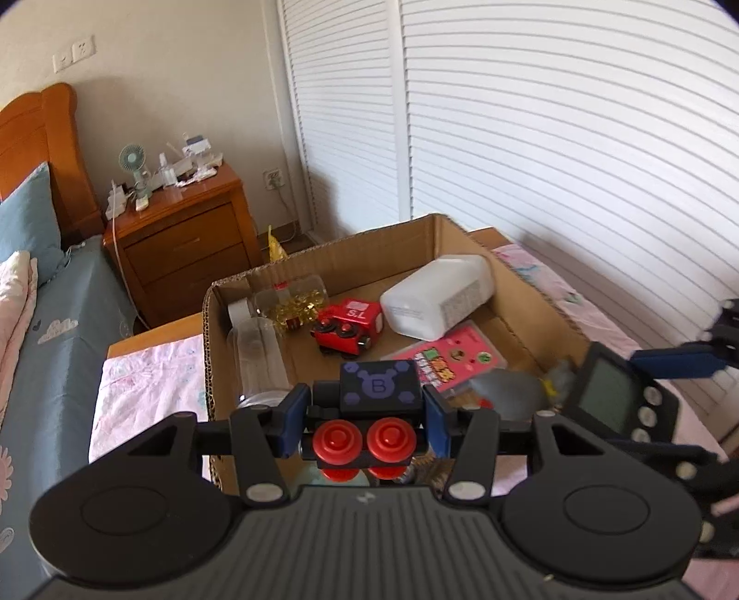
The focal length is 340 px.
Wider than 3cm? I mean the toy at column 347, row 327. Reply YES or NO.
YES
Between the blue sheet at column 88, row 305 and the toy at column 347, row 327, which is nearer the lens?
the toy
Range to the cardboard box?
27.5cm
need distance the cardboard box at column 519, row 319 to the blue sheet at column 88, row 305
87.4cm
